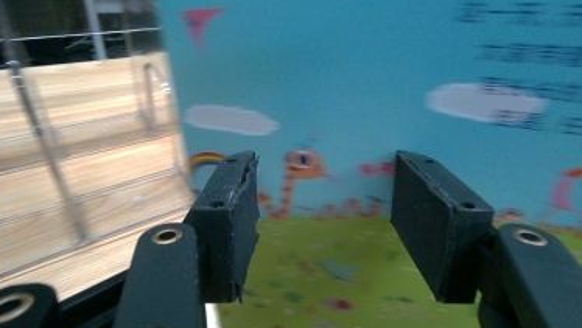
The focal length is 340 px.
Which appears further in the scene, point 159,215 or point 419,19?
point 159,215

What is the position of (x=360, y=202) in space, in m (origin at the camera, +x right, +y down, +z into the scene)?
(0.022, 0.013, 0.110)

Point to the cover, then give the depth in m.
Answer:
(430, 66), 0.088 m

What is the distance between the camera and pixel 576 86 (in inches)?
3.21

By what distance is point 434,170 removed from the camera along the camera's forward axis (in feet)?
0.254

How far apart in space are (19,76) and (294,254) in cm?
14.8

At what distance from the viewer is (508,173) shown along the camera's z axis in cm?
9.4

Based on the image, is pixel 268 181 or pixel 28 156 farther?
pixel 28 156

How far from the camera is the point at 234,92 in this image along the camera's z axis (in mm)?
103

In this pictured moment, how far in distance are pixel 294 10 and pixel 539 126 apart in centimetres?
7.1

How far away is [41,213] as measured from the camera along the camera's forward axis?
0.236 metres

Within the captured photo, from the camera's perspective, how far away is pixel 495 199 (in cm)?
9.0

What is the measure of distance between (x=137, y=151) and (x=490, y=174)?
0.919ft

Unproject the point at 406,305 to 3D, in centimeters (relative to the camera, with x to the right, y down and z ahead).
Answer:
(4.3, 5.3, 12.6)

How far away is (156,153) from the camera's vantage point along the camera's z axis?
301mm

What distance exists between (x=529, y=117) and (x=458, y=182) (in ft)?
0.115

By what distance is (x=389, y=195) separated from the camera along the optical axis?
0.106 meters

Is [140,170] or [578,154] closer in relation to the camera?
[578,154]
